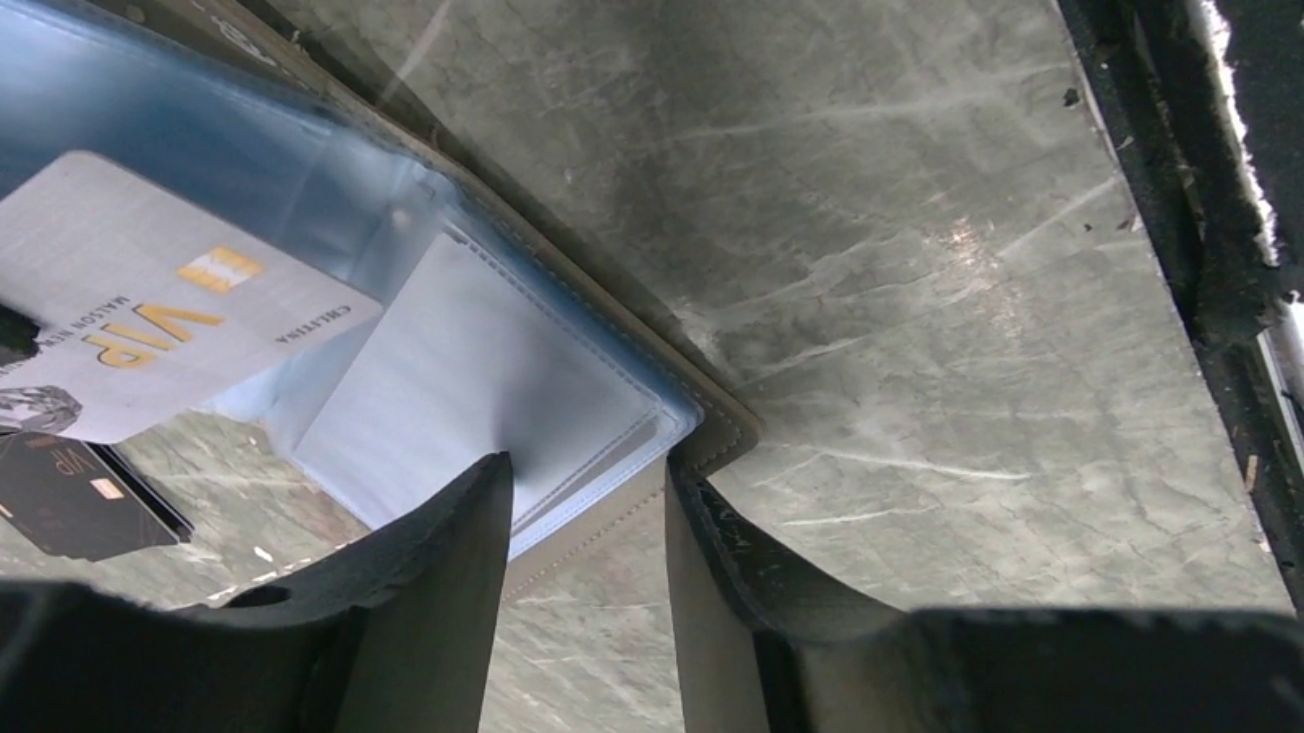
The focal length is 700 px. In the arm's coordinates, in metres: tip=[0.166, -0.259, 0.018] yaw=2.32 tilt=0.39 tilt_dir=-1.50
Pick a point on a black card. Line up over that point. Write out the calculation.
Black card: at (59, 483)
Where the gripper would land: (587, 471)
Offset right in the image ≈ -0.195 m
Offset up in the image ≈ -0.066 m
Image right, in the arm's axes = (cos(yaw), sin(yaw)) = (cos(2.32), sin(2.32)) = (-0.681, 0.732)
Image up, in the arm's axes = (-sin(yaw), cos(yaw)) = (-0.732, -0.681)
Move = offset right · image right + offset up · image up = -0.195 · (-0.681, 0.732) + (-0.066) · (-0.732, -0.681) = (0.181, -0.098) m
Target = tip + move = (0.166, -0.259) + (0.181, -0.098) = (0.347, -0.357) m
Length of the move = √(0.181² + (-0.098)²) = 0.206 m
Already lined up (within 0.02 m)? 0.206 ≥ 0.02, so no
